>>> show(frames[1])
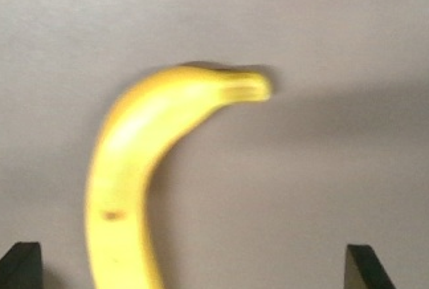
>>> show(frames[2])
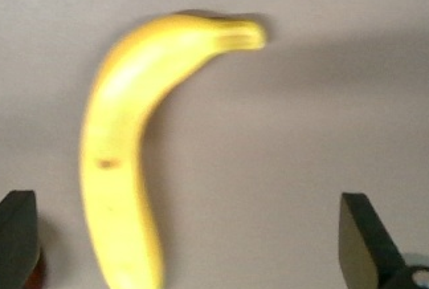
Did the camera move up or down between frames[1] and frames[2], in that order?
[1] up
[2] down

2

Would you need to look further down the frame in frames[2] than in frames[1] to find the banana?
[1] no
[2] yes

1

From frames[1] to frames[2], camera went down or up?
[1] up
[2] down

2

